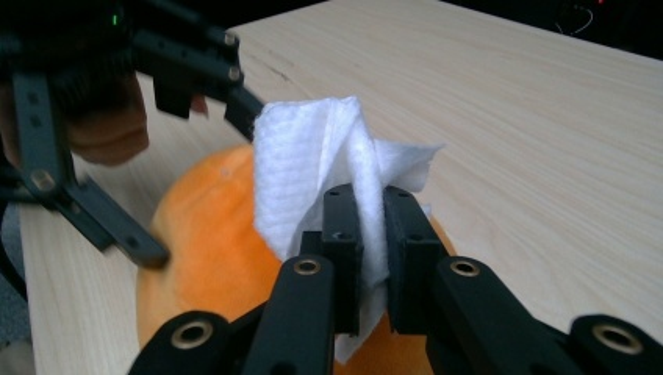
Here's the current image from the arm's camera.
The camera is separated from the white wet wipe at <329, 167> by ten centimetres.
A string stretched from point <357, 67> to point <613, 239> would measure twenty-nine centimetres.
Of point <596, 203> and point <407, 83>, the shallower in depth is point <596, 203>.
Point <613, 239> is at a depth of twenty-one centimetres.
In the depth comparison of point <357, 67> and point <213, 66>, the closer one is point <213, 66>.
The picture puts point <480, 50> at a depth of forty-two centimetres.
